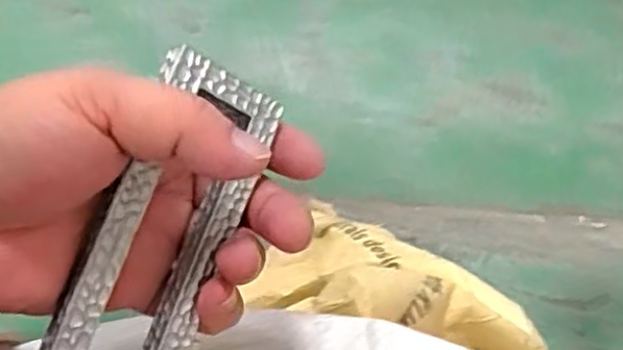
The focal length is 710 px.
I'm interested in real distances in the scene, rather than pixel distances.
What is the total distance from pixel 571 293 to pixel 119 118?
0.59m

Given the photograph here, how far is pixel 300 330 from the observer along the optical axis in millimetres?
273

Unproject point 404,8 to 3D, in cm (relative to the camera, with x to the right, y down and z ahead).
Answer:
(10.4, -18.6, 82.2)

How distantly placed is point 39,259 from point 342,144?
0.56 metres

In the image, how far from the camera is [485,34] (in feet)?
2.63

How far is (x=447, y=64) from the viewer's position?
2.602 ft

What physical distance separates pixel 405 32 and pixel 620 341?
1.285ft

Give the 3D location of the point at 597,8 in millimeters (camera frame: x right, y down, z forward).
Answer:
(313, -181, 808)

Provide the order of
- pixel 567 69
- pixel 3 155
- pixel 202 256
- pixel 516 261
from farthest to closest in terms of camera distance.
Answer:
1. pixel 567 69
2. pixel 516 261
3. pixel 202 256
4. pixel 3 155

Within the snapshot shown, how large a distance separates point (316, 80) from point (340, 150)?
0.294 ft

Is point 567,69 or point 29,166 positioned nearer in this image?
point 29,166

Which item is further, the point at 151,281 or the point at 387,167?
the point at 387,167

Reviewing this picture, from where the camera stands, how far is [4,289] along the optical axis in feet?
0.65

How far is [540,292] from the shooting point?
0.69 metres

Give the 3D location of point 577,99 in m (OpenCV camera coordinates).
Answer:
(0.279, -0.078, 0.765)

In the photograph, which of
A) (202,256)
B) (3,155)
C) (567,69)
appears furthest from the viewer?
(567,69)

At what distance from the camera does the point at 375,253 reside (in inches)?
24.25

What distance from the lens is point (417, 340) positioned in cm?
30.3

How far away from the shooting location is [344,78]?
0.79 metres

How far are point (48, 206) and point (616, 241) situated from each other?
636 millimetres

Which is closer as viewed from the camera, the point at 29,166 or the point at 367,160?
the point at 29,166

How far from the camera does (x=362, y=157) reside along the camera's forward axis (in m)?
0.74

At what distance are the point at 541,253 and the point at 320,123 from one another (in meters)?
0.26
